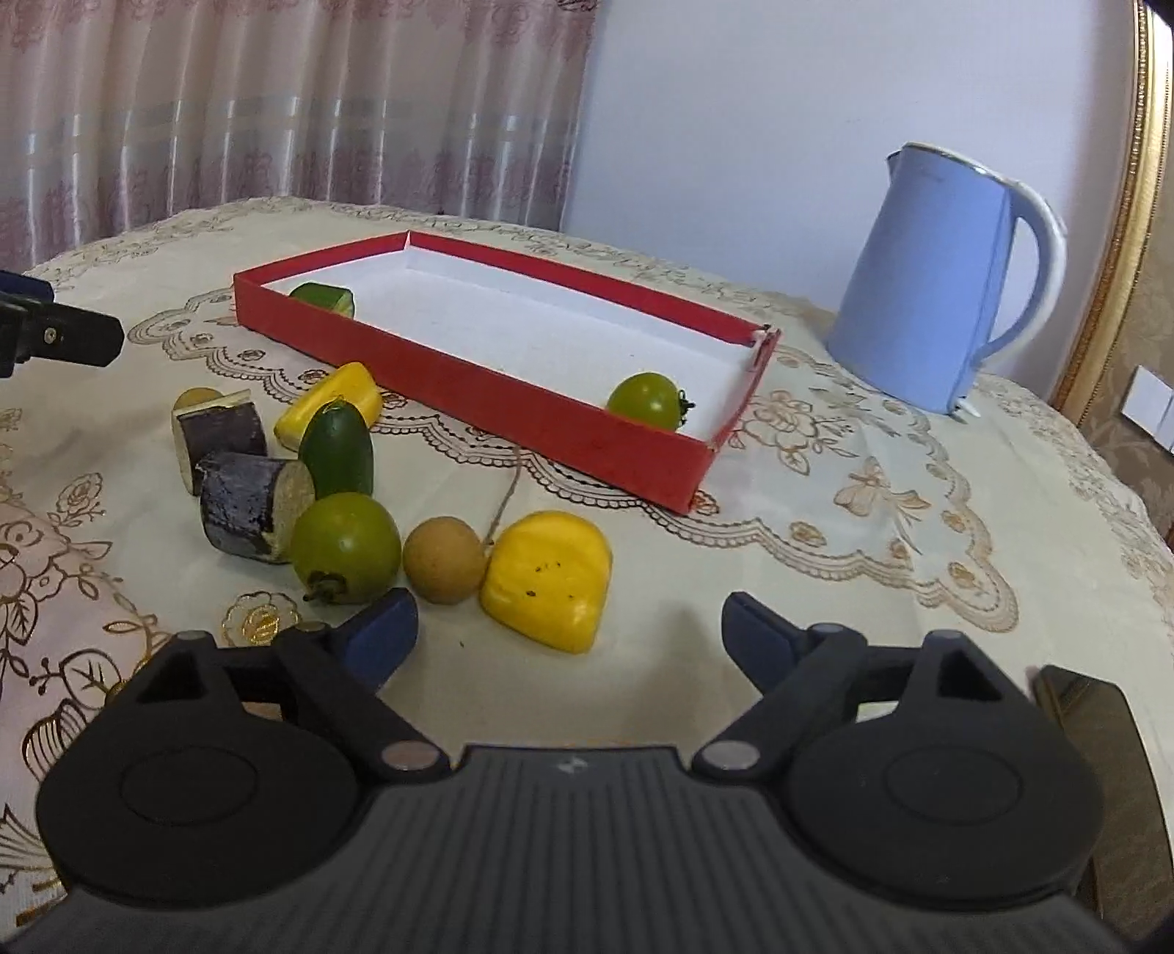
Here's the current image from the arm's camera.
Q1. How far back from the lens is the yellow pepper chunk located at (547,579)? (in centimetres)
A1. Approximately 16.2cm.

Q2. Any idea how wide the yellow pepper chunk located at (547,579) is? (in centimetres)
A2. Approximately 3.8cm.

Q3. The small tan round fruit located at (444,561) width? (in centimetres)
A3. Approximately 2.6cm.

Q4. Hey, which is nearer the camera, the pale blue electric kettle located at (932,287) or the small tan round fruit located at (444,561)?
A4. The small tan round fruit.

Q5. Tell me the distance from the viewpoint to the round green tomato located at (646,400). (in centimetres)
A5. Approximately 24.6cm.

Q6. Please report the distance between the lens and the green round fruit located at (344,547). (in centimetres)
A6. Approximately 14.4cm.

